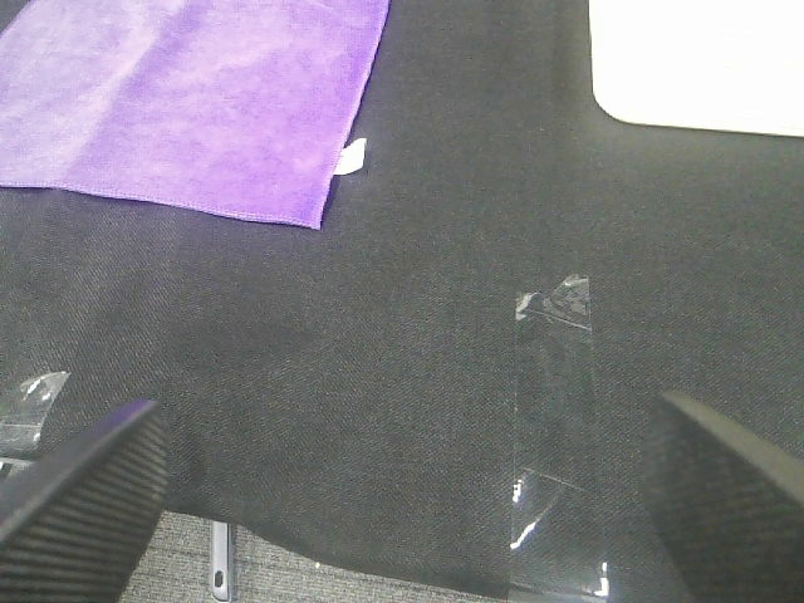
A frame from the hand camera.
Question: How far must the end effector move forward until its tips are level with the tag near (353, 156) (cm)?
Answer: About 37.5 centimeters.

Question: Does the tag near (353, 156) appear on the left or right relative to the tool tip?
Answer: Left, as far as I can tell.

